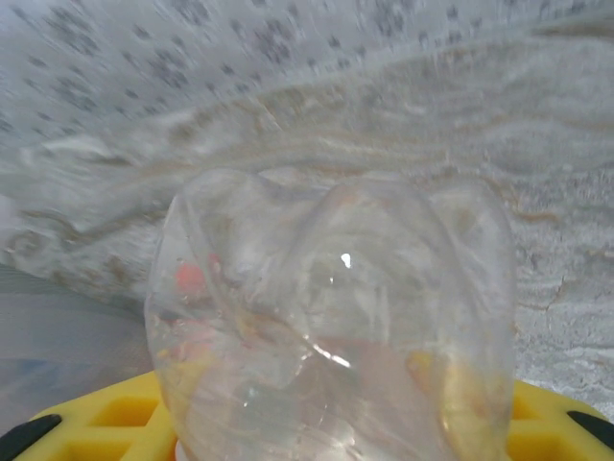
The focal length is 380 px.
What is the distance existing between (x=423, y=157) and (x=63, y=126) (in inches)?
16.53

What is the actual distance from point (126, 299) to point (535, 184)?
364 mm

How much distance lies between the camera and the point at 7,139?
1.518 feet

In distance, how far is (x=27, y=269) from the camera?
38.1 cm

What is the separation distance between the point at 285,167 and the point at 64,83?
0.26 meters

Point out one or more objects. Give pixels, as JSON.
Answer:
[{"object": "clear bottle", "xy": [331, 335]}]

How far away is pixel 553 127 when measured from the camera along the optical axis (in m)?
0.31

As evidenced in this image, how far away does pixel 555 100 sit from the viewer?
1.041 feet

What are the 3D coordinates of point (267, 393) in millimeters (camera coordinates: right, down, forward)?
(-5, 20, 46)

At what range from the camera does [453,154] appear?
0.32 m

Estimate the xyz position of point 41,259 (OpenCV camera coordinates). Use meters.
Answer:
(-0.274, 0.030, 0.381)

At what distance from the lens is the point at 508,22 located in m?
0.36

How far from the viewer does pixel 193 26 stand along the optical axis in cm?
34.7

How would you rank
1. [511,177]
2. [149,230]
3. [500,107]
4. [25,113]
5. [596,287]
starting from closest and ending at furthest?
[596,287] < [511,177] < [500,107] < [149,230] < [25,113]

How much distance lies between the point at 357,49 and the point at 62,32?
28.0 cm

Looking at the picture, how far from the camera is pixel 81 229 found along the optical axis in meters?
0.38

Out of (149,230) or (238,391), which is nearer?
(238,391)

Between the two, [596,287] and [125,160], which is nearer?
[596,287]
